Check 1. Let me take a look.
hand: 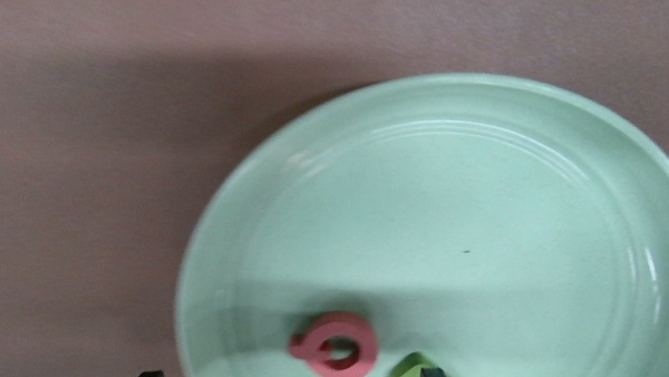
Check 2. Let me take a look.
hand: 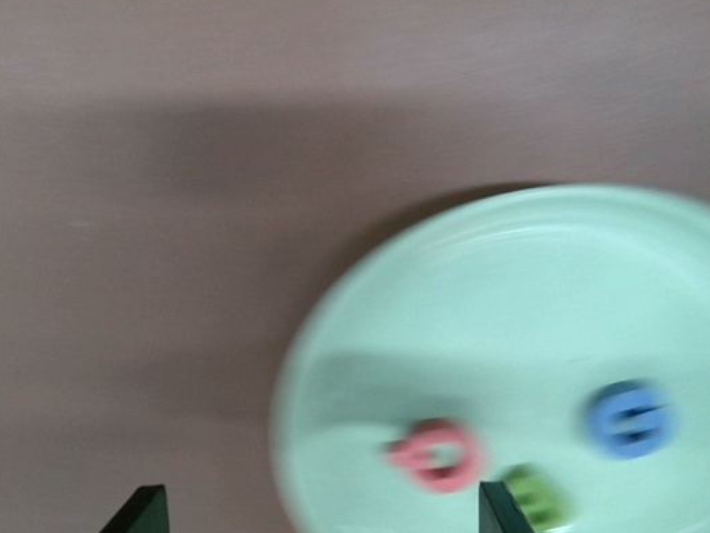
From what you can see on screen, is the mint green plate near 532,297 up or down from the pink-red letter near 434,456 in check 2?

up

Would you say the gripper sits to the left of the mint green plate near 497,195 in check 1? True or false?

true

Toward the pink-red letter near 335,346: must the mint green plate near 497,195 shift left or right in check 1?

left

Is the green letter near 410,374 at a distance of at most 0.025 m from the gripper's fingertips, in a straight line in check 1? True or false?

false

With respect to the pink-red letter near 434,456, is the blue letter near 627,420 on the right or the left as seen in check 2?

right

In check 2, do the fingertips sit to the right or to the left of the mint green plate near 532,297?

left

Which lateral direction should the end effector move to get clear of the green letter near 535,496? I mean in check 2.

left

